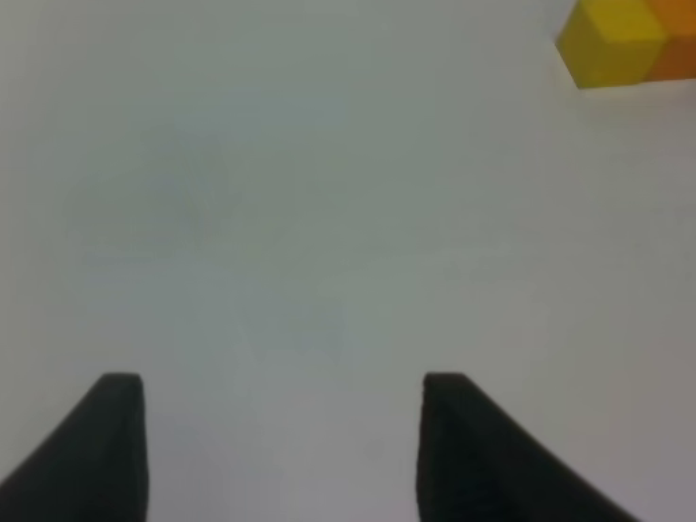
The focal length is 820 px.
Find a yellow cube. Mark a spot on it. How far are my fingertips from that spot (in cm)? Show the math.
Where the fingertips would meet: pixel (290, 402), depth ≈ 12.4 cm
Yellow cube: pixel (609, 40), depth ≈ 47.6 cm
Ahead = object depth - fingertip depth = 47.6 - 12.4 = 35.2 cm
Right of the fingertips ≈ 19.2 cm
Down from the fingertips ≈ -12.2 cm
Distance = √(ahead² + right² + down²) = √(35.2² + 19.2² + (-12.2)²) = 41.9 cm
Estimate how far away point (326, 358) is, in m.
0.372
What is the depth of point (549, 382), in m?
0.373
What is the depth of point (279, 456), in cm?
34.2
